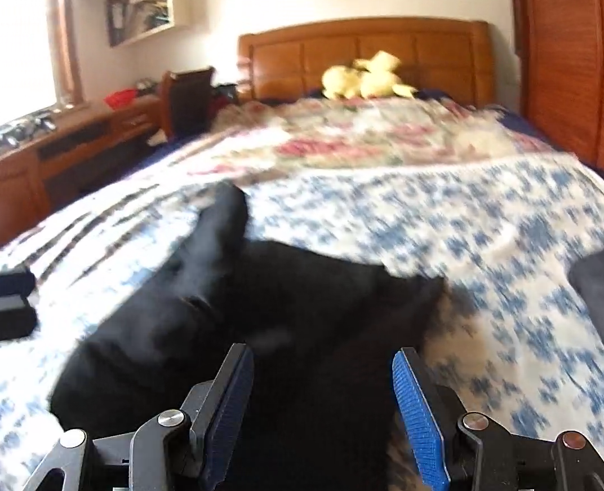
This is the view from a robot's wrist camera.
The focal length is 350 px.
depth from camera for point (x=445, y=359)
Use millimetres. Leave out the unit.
281
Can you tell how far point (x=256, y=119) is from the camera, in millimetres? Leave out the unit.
1572
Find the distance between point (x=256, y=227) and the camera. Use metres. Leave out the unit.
0.583
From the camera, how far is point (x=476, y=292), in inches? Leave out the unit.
13.8
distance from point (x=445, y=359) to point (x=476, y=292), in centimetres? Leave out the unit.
10.9
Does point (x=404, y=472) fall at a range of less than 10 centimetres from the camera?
No.
